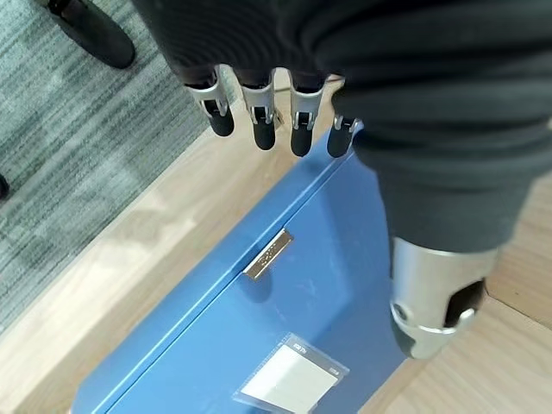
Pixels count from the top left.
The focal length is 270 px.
Pixel (165, 138) lies at roughly 54.1 centimetres from the camera.
Pixel (47, 340) lies at roughly 52.4 centimetres from the camera.
Pixel (222, 183) lies at roughly 54.6 centimetres from the camera.
Pixel (210, 376) lies at roughly 15.7 centimetres from the camera.
Pixel (32, 151) lies at roughly 48.0 centimetres from the camera.
Pixel (310, 382) lies at roughly 20.8 centimetres from the camera.
Seen from the camera, pixel (196, 153) lies at a depth of 50.9 centimetres.
